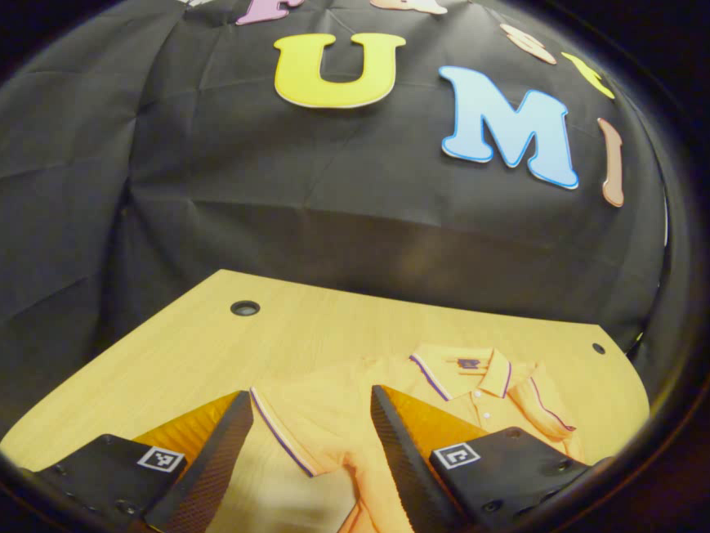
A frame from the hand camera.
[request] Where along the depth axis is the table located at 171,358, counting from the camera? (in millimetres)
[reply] 286 mm or so.
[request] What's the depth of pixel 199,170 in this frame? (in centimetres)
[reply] Approximately 56.4 cm.
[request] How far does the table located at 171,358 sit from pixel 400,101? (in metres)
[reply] Looks like 0.715 m.
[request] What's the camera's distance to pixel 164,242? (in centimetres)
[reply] 63.8 cm from the camera.
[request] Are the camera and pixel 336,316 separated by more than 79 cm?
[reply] No.
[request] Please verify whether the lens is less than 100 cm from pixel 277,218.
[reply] Yes.
